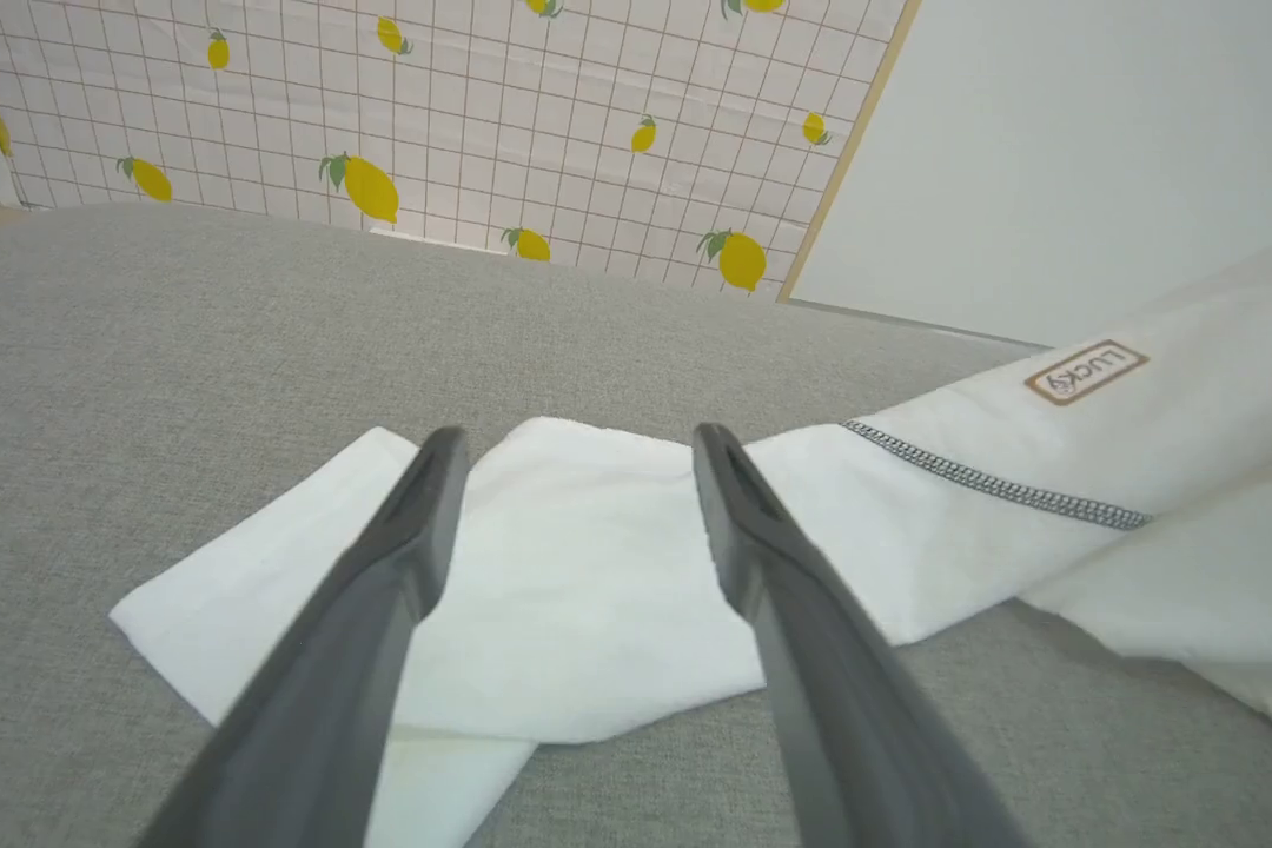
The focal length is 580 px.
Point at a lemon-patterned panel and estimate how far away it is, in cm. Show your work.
Location: (418, 105)
Edge pixels: (11, 147), (842, 147)
Span in pixels = 842 - 11 = 831 px
Actual span: about 125.9 cm
Distance = focal length * actual span / span in pixels = 580 * 125.9 / 831 = 87.9 cm
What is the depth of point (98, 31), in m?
0.755
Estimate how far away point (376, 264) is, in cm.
38.7
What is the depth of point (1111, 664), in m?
0.223
